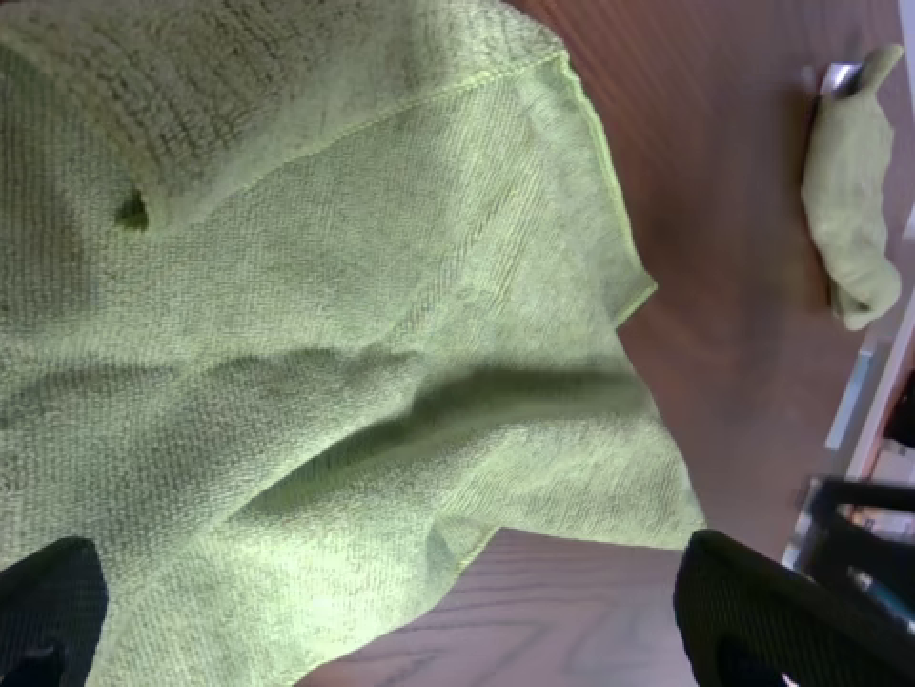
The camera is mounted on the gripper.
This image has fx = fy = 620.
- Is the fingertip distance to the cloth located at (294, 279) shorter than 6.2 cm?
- No.
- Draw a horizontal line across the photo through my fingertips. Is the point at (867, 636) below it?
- Yes.
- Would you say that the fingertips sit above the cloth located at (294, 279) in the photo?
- No.
